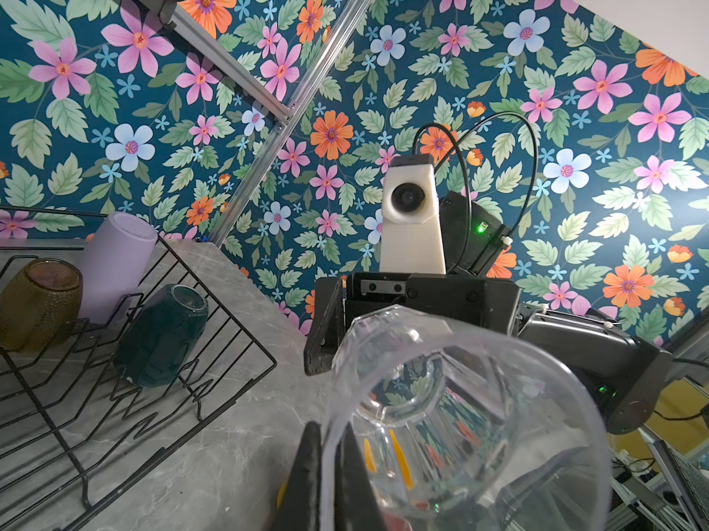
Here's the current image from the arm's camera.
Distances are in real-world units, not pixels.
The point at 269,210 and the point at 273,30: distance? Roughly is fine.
16 inches
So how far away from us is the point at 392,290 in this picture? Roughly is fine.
9 inches
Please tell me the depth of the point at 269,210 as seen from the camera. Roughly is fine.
34 inches
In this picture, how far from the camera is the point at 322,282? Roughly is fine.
9 inches
